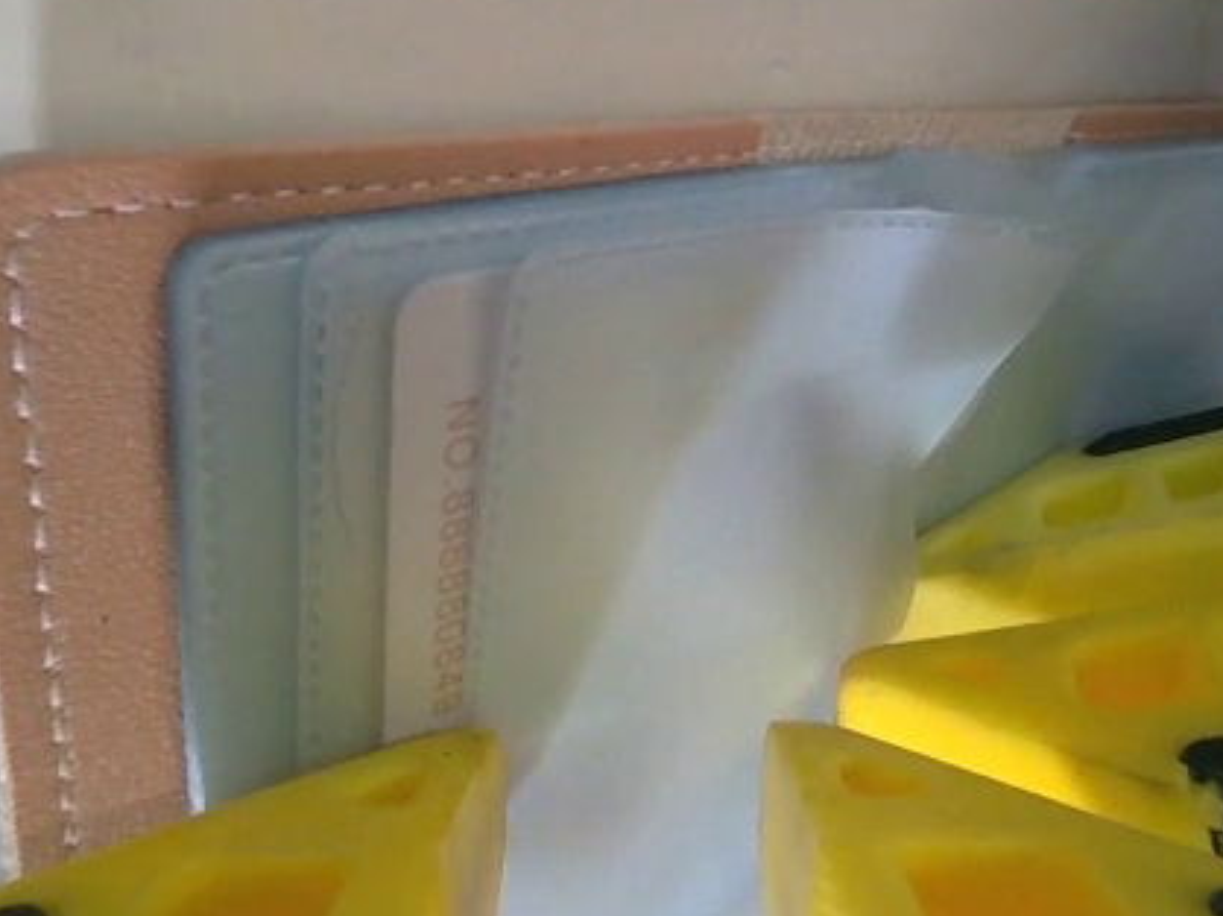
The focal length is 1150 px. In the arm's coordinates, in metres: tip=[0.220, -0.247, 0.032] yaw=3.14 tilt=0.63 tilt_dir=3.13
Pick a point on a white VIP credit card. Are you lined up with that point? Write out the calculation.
White VIP credit card: at (449, 317)
Going straight down, the gripper lands at: (553, 708)
Error right in the picture ≈ -0.007 m
Error up in the picture ≈ 0.040 m
Picture right, in the arm's axes = (cos(yaw), sin(yaw)) = (cos(3.14), sin(3.14)) = (-1.000, 0.002)
Picture up, in the arm's axes = (-sin(yaw), cos(yaw)) = (-0.002, -1.000)
Move = error right × picture right + error up × picture up = -0.007 × (-1.000, 0.002) + 0.040 × (-0.002, -1.000) = (0.007, -0.040) m
New position = tip + move = (0.220, -0.247) + (0.007, -0.040) = (0.227, -0.287) m
Length of the move = √(0.007² + (-0.040)²) = 0.041 m
Lined up (within 0.02 m)? 0.041 ≥ 0.02, so no
